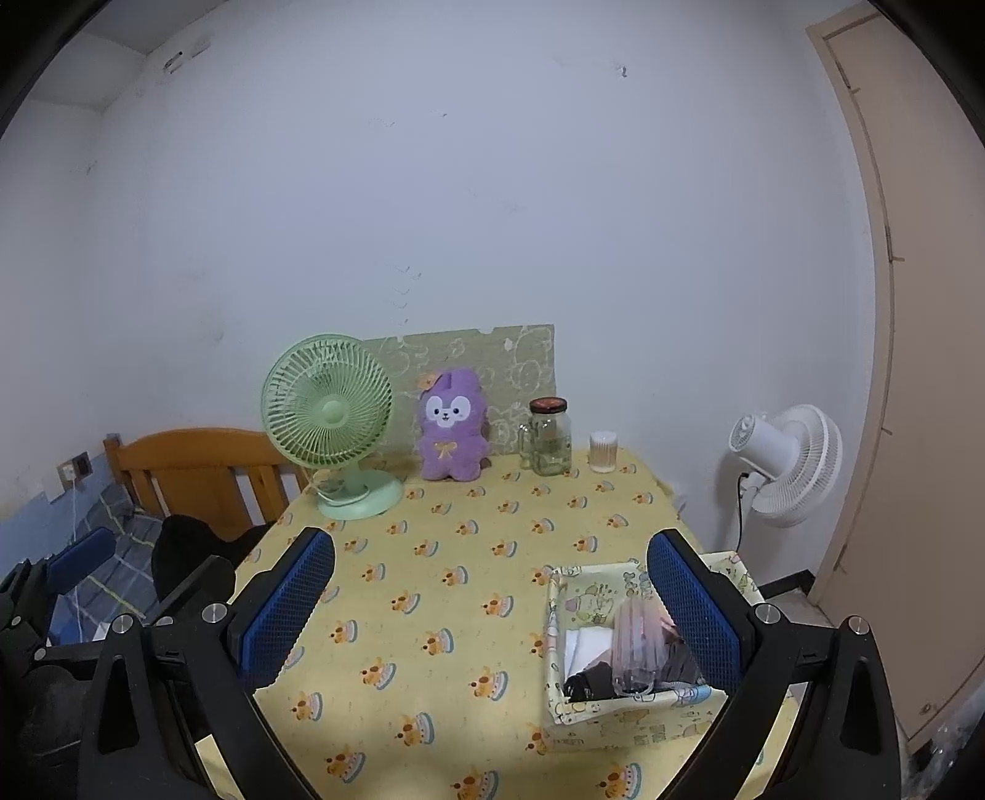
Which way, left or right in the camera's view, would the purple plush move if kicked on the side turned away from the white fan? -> right
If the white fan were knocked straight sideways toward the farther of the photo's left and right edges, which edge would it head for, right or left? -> left
